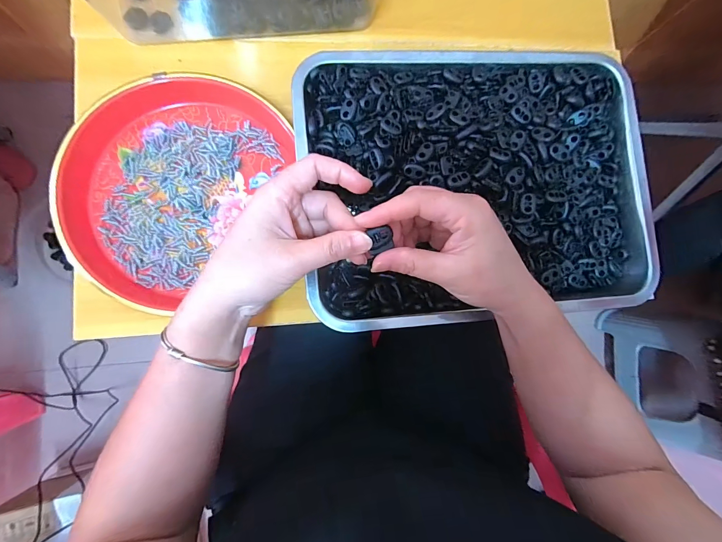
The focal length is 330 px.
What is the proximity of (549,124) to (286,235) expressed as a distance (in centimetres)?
28.9

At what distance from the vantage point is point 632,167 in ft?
1.173

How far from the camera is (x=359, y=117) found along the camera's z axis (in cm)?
32.6

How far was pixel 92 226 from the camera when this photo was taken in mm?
311

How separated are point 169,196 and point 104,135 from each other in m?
0.084

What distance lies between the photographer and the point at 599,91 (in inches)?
14.40

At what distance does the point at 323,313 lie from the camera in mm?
296

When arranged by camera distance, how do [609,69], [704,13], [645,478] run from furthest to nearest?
[704,13] > [609,69] > [645,478]

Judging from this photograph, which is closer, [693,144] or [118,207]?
[118,207]

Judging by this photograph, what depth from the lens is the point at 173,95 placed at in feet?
1.104

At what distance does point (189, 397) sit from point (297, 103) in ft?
0.872

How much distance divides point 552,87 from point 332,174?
287mm

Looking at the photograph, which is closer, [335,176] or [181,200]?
[335,176]

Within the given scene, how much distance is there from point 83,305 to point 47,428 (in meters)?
0.702

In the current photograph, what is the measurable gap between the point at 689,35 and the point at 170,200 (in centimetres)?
125.3

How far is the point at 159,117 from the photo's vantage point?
0.338m

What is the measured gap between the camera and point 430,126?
1.058 ft

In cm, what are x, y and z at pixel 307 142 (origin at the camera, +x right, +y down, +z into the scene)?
(-5.0, -12.1, 31.2)

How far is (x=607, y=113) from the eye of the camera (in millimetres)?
368

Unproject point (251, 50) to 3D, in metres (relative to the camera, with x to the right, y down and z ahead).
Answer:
(-0.118, -0.237, 0.357)

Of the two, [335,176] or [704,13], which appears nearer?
[335,176]

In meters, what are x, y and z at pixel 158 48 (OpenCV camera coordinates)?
(-0.216, -0.237, 0.354)

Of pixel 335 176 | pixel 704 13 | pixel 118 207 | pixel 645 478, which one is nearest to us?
pixel 335 176
